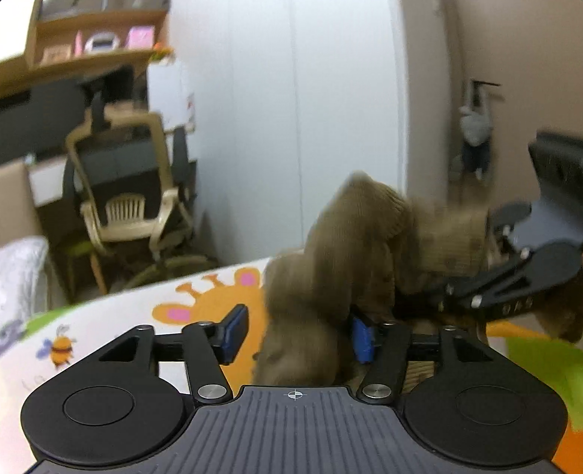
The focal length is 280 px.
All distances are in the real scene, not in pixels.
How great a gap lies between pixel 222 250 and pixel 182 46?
120.4cm

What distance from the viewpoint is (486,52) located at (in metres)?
0.750

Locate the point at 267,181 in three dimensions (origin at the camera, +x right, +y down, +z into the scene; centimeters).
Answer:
(-9.4, -21.5, 108.2)

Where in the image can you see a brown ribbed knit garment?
(353, 239)

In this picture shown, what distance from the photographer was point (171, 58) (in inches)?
51.55

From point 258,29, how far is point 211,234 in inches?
43.43

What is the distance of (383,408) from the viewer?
5.3 centimetres

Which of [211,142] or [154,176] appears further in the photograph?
[211,142]

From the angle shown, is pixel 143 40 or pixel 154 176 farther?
pixel 143 40

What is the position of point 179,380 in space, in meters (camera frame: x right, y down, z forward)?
(-0.113, 0.144, 0.240)

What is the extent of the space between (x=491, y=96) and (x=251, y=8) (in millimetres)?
1015

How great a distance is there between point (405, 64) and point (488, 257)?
25.62 inches

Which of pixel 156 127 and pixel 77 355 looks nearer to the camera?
pixel 77 355

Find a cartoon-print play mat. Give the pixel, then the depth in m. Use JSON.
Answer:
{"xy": [107, 325], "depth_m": 0.303}

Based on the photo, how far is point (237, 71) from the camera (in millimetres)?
997

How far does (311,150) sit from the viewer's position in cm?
87.9

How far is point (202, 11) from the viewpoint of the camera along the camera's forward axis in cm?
102.0

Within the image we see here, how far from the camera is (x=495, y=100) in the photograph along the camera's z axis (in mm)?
805

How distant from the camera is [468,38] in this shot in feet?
2.547

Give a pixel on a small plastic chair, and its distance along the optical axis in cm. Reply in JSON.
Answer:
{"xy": [125, 209], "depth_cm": 98.8}
